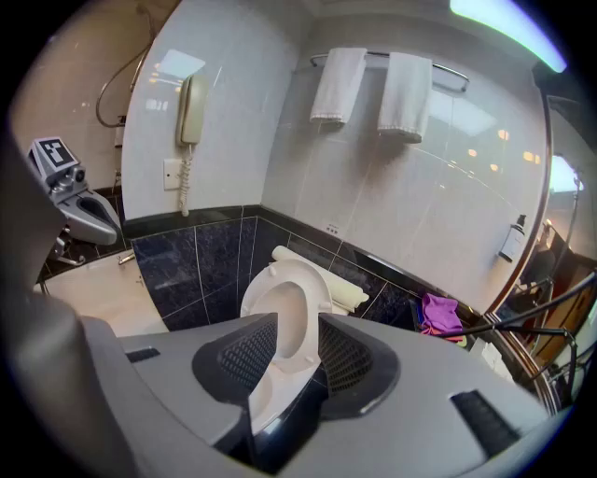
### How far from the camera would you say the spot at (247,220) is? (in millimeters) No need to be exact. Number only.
699

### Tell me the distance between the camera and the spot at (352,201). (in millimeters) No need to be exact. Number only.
483

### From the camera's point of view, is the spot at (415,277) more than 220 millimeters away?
Yes.

